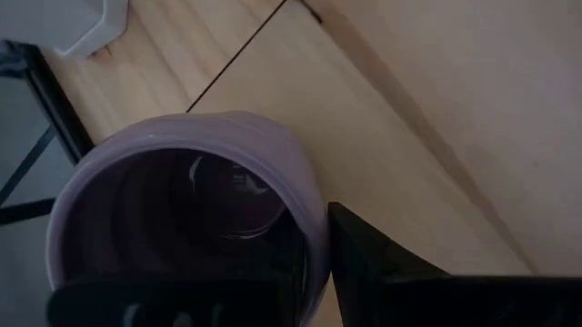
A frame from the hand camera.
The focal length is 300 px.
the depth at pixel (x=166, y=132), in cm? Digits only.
8.5

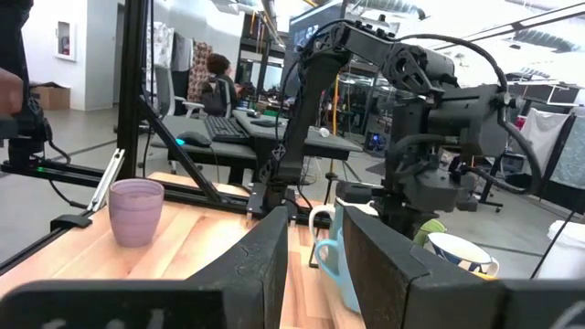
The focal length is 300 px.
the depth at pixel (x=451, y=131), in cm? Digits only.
33.9

